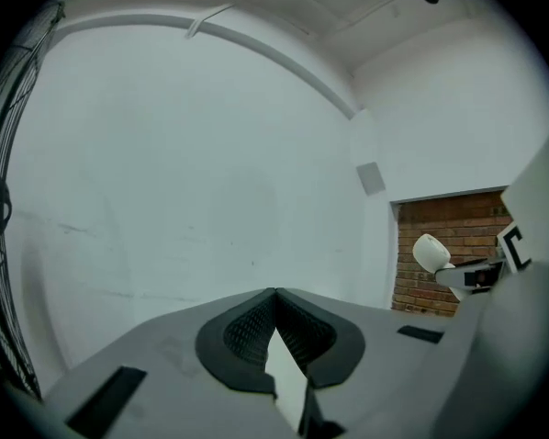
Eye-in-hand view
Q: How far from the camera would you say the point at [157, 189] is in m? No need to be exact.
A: 0.29
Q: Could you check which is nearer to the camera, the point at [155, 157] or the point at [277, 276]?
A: point at [155, 157]
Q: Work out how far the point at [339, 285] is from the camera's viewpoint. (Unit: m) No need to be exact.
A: 0.65
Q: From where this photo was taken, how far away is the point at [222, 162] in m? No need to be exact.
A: 0.38
